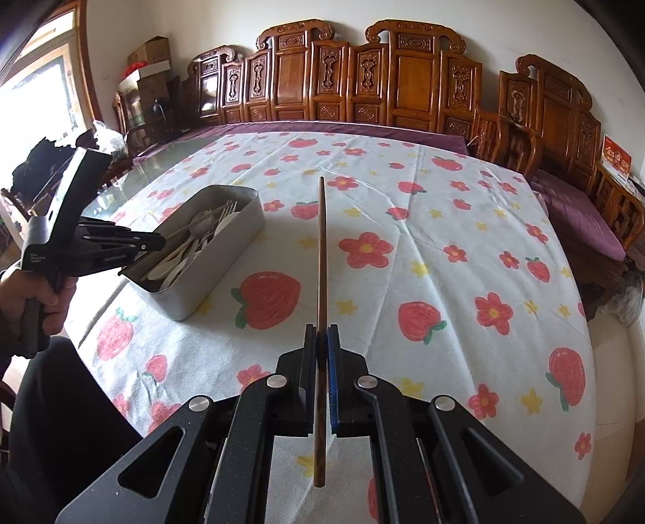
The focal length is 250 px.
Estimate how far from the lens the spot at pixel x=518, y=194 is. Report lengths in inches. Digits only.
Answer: 16.2
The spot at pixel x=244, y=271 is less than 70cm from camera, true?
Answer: Yes
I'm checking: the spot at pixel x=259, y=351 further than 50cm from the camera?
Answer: No
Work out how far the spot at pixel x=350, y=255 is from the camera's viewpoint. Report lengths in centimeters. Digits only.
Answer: 30.8
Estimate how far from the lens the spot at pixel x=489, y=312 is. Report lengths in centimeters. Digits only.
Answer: 23.4
